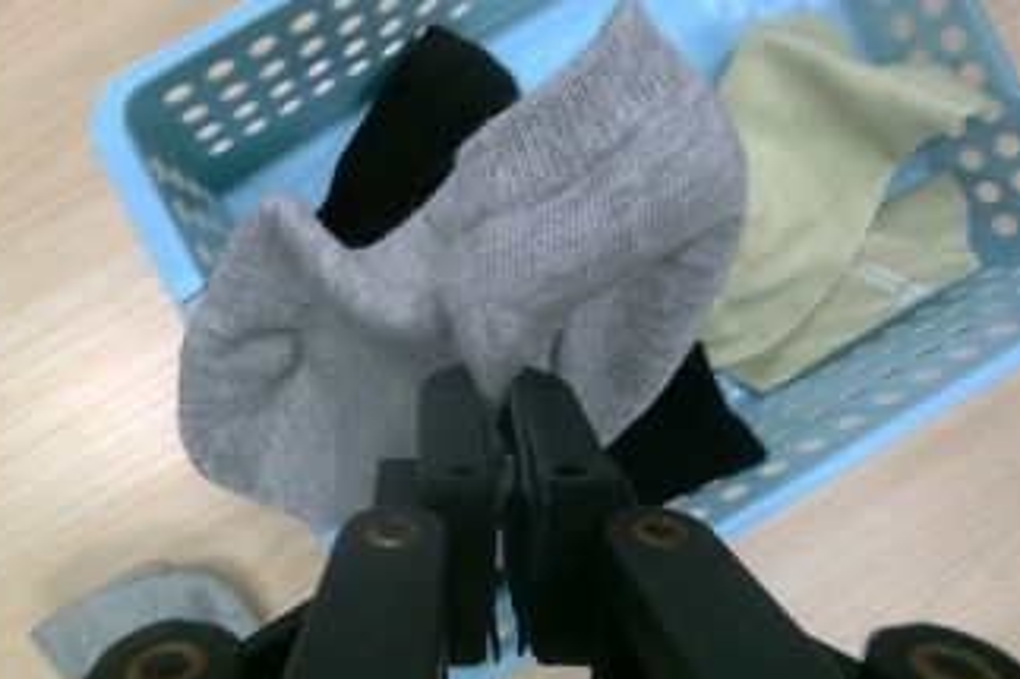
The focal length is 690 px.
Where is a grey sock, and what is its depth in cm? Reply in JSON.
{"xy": [159, 592], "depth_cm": 26.3}
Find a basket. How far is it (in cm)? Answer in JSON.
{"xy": [225, 121], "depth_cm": 24.3}
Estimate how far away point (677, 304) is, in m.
0.128
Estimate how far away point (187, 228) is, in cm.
21.1
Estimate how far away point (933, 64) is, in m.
0.267
